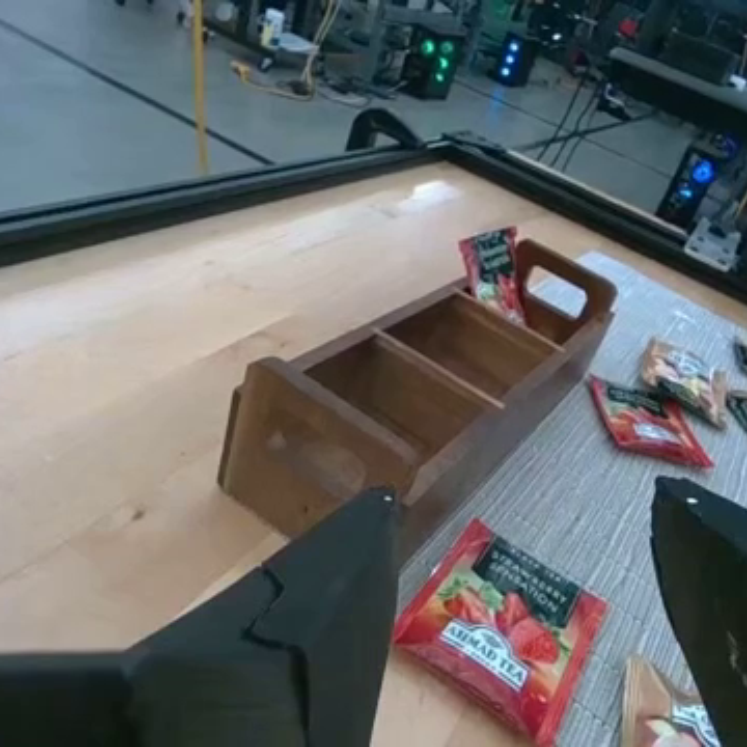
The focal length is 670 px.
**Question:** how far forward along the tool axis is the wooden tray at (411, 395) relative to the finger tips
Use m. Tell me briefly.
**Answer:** Something like 0.185 m.

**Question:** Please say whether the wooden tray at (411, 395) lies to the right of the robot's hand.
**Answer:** No.

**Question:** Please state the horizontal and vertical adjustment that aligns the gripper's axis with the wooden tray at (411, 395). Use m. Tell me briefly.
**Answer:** It's 0.032 m to the left and 0.054 m down.

